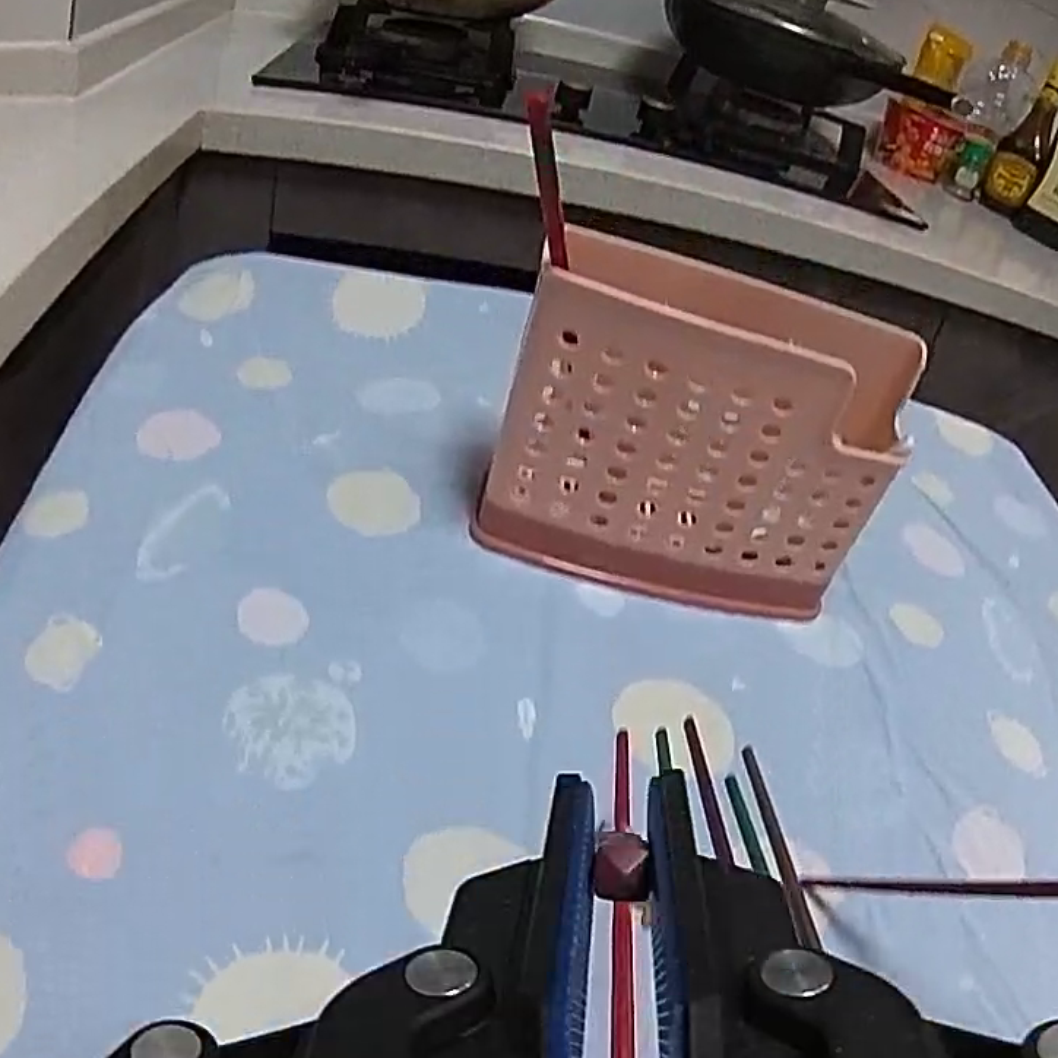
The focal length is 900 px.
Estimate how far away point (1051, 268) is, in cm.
107.5
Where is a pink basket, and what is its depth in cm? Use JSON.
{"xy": [702, 443], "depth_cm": 38.8}
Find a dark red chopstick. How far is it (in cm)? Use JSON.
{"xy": [539, 100], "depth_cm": 28.6}
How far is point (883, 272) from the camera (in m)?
0.875
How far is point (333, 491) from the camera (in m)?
0.423
